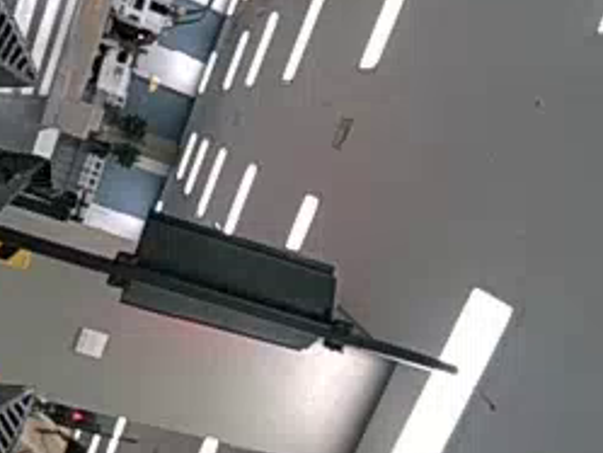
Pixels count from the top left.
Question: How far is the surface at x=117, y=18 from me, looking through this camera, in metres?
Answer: 7.419

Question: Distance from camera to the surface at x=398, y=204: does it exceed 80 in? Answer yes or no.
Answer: yes

